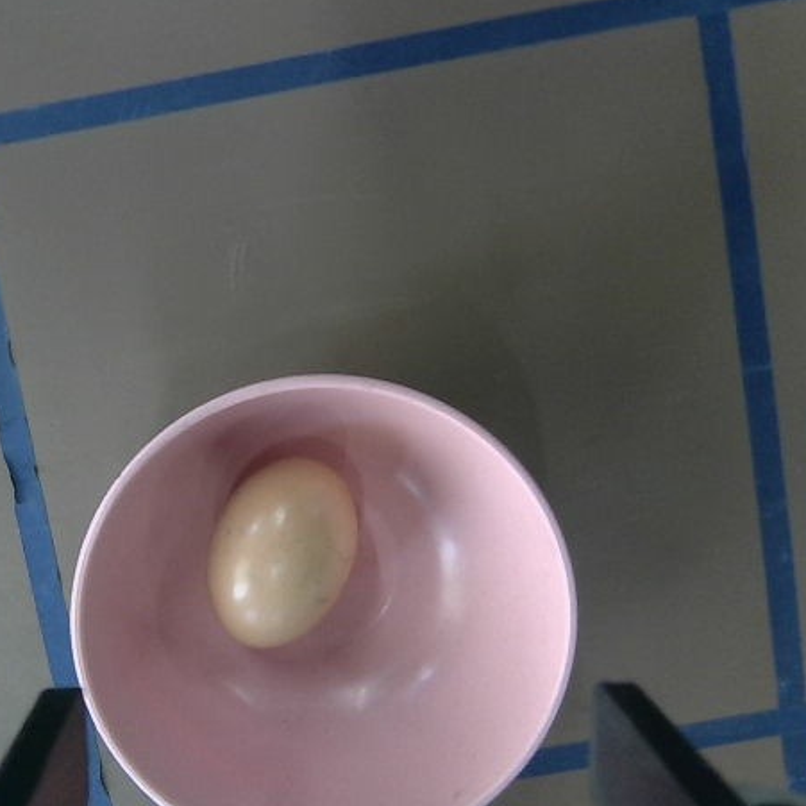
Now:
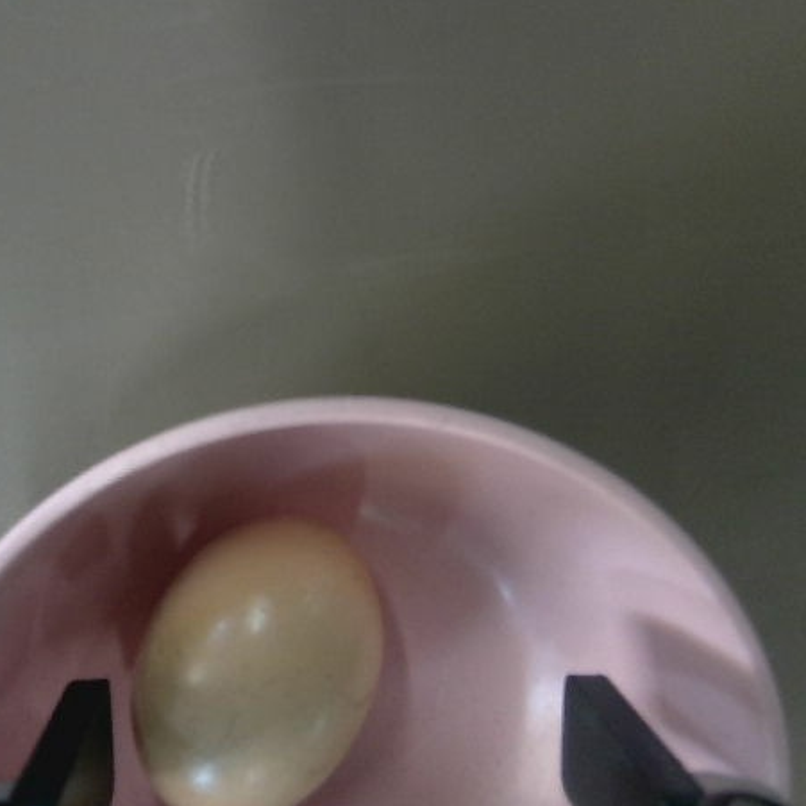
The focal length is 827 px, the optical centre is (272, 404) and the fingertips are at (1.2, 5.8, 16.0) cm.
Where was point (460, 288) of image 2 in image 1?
[399, 321]
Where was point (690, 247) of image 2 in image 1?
[548, 293]
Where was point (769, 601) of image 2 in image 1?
[607, 522]
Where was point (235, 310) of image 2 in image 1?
[260, 336]
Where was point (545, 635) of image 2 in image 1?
[453, 530]
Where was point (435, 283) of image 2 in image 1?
[383, 318]
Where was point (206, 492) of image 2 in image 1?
[245, 441]
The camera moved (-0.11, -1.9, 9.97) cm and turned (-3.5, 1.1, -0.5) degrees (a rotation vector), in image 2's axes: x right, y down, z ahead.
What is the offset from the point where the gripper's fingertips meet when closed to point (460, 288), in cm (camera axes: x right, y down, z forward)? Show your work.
In image 1: (399, 321)
Lens distortion: small
Corrected for the turn = (399, 321) rotated by (3.5, -1.1, 0.5) degrees = (385, 271)
Disparity in x = 385 - 460 = -75 px
Pixels from centre = 385 - 272 = 113 px
Depth = (focal length * move right - pixels from centre * move ahead) / disparity = (827 * (-0.11) - 113 * 9.97) / (-75) = (-90.97 - 1126.61) / (-75) = -1217.58 / (-75) = 16.2 cm
Right of the camera = (x - centre x) * depth / focal length = (460 - 272) * 16.2 / 827 = 3.7 cm
Down from the camera = (y - centre y) * depth / focal length = (288 - 404) * 16.2 / 827 = -2.3 cm
From the fingertips = (right, down, depth) - fingertips = (3.7, -2.3, 16.2) - (1.2, 5.8, 16.0) = (2.5, -8.1, 0.2) cm
Would the fingertips close on that exact spot? no
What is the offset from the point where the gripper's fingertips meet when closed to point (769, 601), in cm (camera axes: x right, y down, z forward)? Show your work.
In image 1: (607, 522)
Lens distortion: small
Corrected for the turn = (607, 522) rotated by (3.5, -1.1, 0.5) degrees = (586, 473)
Disparity in x = 586 - 769 = -183 px
Pixels from centre = 586 - 272 = 314 px
Depth = (focal length * move right - pixels from centre * move ahead) / disparity = (827 * (-0.11) - 314 * 9.97) / (-183) = (-90.97 - 3130.58) / (-183) = -3221.55 / (-183) = 17.6 cm
Right of the camera = (x - centre x) * depth / focal length = (769 - 272) * 17.6 / 827 = 10.6 cm
Down from the camera = (y - centre y) * depth / focal length = (601 - 404) * 17.6 / 827 = 4.2 cm
From the fingertips = (right, down, depth) - fingertips = (10.6, 4.2, 17.6) - (1.2, 5.8, 16.0) = (9.4, -1.6, 1.6) cm
Would the fingertips close on that exact spot? no
